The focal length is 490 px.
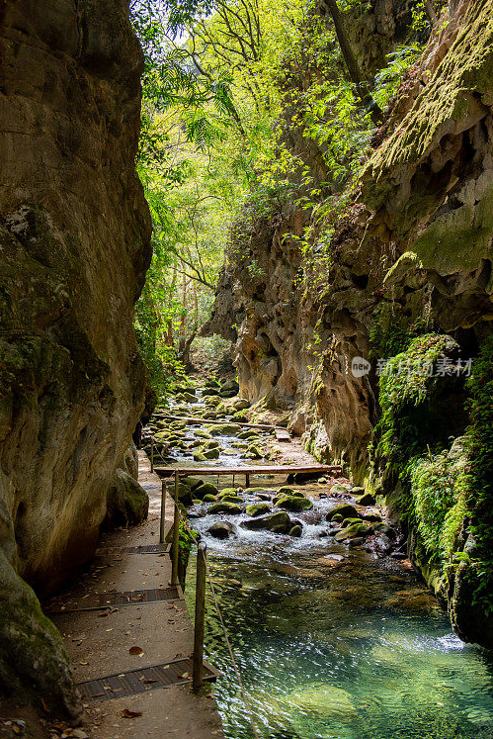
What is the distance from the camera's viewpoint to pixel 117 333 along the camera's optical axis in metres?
7.39

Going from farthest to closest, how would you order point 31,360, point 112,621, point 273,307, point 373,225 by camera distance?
point 273,307 → point 373,225 → point 112,621 → point 31,360

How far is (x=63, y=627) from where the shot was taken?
5.29m

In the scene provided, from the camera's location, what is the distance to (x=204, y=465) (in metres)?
17.5

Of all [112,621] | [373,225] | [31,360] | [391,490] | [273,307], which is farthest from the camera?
[273,307]

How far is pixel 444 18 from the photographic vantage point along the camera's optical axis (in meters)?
8.95

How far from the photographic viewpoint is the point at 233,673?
588 centimetres

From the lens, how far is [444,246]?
7.04 metres

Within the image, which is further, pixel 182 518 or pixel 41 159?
pixel 182 518

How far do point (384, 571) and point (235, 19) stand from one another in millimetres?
25247

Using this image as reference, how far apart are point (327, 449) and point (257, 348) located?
12452 millimetres

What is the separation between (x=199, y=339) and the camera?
46.3 m

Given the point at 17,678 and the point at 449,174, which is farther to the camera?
the point at 449,174

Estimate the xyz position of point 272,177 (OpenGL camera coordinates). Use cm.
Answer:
(102, 764, -1953)

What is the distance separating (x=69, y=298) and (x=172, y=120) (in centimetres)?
1537

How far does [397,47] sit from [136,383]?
1075 centimetres

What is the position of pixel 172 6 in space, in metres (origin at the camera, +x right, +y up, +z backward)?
(-1.41, 6.91, -9.31)

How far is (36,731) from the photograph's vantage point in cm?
323

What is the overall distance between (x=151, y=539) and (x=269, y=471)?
7.12 metres

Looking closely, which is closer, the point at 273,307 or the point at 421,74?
the point at 421,74

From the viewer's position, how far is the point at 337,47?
55.6 ft

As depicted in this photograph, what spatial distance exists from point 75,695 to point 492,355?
6.48m

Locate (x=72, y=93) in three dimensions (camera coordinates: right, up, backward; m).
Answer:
(-2.30, 3.65, -6.46)
